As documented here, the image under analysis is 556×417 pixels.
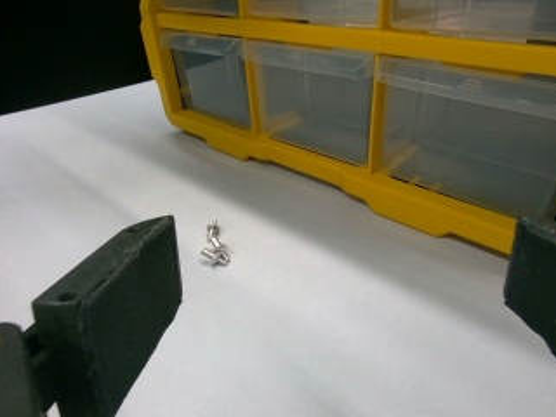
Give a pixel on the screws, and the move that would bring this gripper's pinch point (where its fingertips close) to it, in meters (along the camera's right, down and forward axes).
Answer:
(214, 244), offset (-0.059, 0.016, 0.137)

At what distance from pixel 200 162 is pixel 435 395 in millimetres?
274

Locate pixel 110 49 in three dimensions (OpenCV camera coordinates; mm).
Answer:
(-478, -457, 1124)

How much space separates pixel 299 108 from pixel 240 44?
67 millimetres

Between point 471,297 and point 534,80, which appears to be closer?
point 534,80

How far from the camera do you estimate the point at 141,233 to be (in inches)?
3.36

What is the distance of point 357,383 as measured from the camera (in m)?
0.161

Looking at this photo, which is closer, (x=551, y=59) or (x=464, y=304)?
(x=551, y=59)

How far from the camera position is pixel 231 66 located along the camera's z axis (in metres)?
0.329

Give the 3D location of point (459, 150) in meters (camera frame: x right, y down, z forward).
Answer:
(0.109, -0.035, 0.218)

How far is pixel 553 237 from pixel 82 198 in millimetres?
323

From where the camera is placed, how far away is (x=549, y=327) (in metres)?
0.079

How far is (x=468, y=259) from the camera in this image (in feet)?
0.711

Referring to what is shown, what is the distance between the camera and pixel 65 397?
0.213ft

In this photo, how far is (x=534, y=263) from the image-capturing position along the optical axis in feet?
0.273

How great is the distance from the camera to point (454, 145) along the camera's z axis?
0.219m

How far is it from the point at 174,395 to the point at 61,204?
210 mm

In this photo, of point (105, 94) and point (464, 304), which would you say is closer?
point (464, 304)
